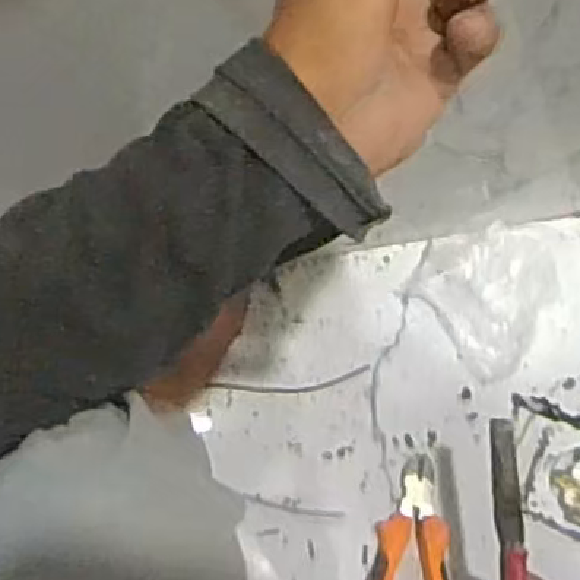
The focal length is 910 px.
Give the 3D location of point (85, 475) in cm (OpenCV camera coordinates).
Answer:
(-6.1, 5.5, 27.3)

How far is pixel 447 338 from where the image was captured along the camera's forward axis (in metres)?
0.755

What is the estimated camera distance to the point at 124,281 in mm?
335

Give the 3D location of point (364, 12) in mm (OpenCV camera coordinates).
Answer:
(26, -99, 319)

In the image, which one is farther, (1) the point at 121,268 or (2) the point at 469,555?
(2) the point at 469,555

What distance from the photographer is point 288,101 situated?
12.53 inches

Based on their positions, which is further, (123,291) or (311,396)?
(311,396)

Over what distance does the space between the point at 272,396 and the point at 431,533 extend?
6.02 inches

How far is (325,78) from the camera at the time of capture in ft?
1.044

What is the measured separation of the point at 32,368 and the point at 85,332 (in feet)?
0.075

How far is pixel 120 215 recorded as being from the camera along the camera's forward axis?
334mm

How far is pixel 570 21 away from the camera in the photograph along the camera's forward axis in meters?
0.479

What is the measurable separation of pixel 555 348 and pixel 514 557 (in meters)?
0.251

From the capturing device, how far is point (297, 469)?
0.713 metres

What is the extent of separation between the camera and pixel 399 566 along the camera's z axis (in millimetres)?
678

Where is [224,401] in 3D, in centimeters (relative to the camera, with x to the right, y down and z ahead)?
(-5.3, 8.6, 72.2)

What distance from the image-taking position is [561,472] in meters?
0.721

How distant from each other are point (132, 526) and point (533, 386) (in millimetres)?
543

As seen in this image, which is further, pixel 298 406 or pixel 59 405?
pixel 298 406

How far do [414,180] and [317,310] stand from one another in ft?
0.471

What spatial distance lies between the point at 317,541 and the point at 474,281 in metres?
0.234
